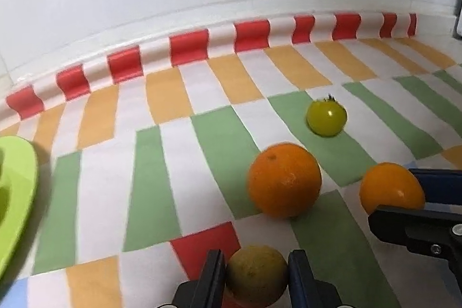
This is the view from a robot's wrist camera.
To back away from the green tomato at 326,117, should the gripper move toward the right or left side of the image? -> left
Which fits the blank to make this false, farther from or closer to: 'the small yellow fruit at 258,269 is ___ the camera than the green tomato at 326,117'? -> farther from
